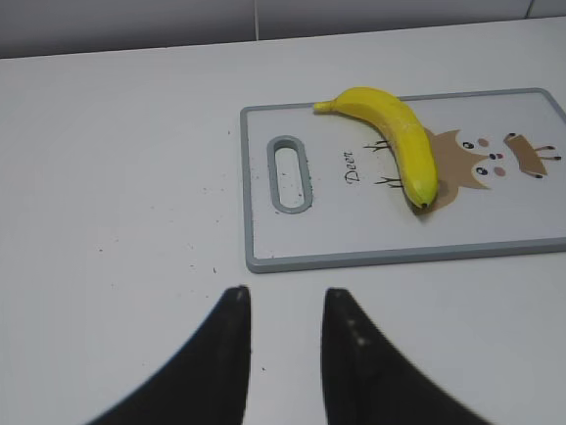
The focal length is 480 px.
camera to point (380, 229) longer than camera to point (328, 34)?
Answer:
no
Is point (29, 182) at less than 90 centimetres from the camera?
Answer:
yes
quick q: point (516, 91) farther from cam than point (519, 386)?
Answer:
yes
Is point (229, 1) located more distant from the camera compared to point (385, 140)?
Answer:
yes
